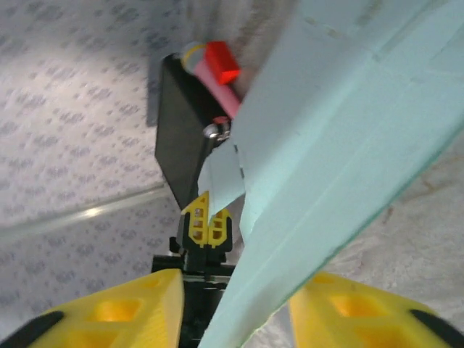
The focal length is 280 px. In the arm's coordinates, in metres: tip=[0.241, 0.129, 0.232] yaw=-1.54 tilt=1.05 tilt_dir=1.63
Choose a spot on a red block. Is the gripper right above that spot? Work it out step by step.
Red block: pixel (221, 61)
Going straight down, the gripper lands: right of the picture
Gap right in the picture ~ -0.344 m
Gap up in the picture ~ 0.034 m
Picture right, in the arm's axes = (cos(yaw), sin(yaw)) = (cos(-1.54), sin(-1.54)) = (0.031, -1.000)
Picture up, in the arm's axes = (-sin(yaw), cos(yaw)) = (1.000, 0.031)
Move = gap right * picture right + gap up * picture up = -0.344 * (0.031, -1.000) + 0.034 * (1.000, 0.031) = (0.023, 0.345) m
New position = tip + move = (0.241, 0.129) + (0.023, 0.345) = (0.264, 0.474) m
Length of the move = sqrt(0.023**2 + 0.345**2) = 0.346 m
Lined up (within 0.02 m)? 0.346 >= 0.02, so no
